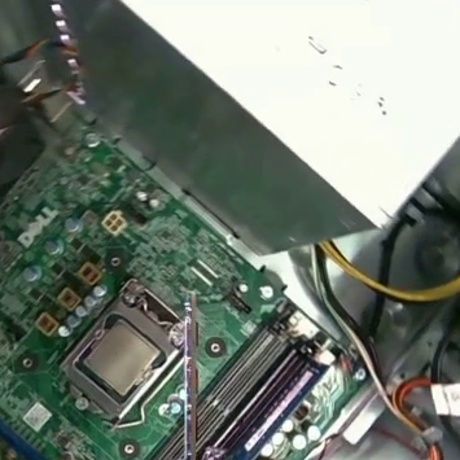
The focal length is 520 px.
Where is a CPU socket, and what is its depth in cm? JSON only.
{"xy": [125, 355], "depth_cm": 28.6}
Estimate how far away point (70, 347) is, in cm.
29.0
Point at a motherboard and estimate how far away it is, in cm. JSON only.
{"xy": [17, 388], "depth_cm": 28.9}
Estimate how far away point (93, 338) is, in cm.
28.6
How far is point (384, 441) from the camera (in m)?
0.32
